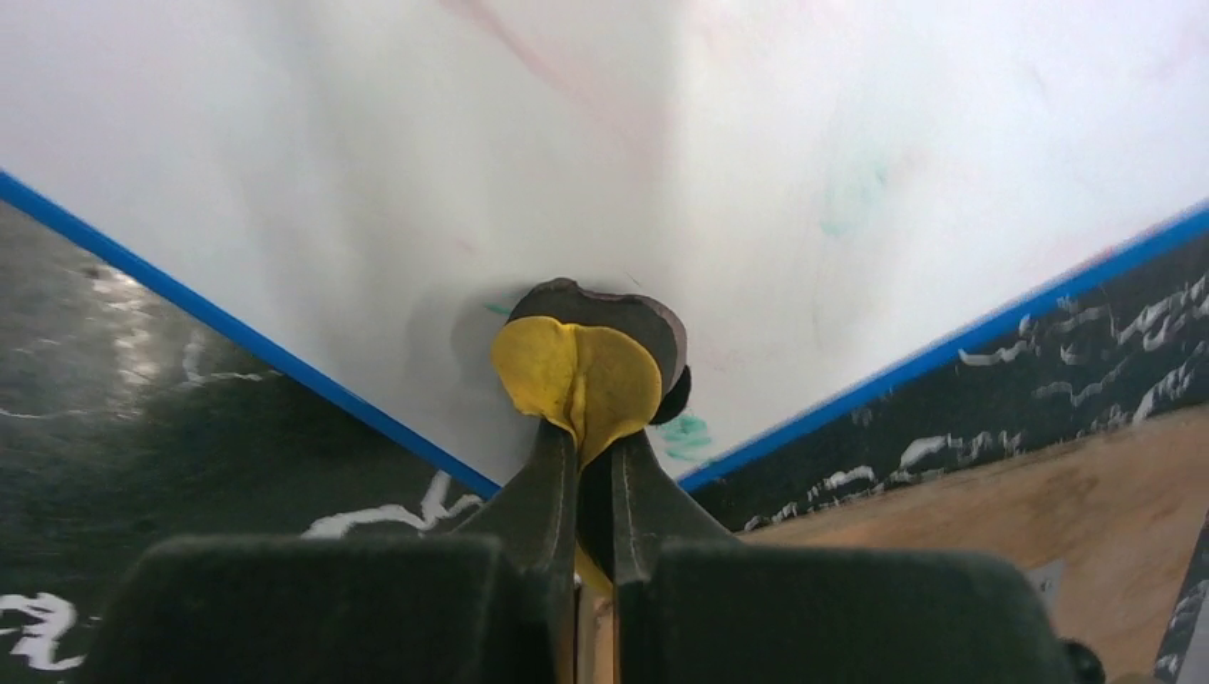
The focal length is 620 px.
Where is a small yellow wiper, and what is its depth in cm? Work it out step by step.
Location: (576, 374)
Opposite edges: (523, 299), (656, 414)
Size in the image = sqrt((656 - 523)^2 + (414 - 299)^2) = 176 px
Physical size: about 3.4 cm
Depth = focal length * physical size / size in the image = 620 * 3.4 / 176 = 12.0 cm
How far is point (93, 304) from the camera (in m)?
0.125
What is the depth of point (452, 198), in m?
0.140
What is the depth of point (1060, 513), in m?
0.309
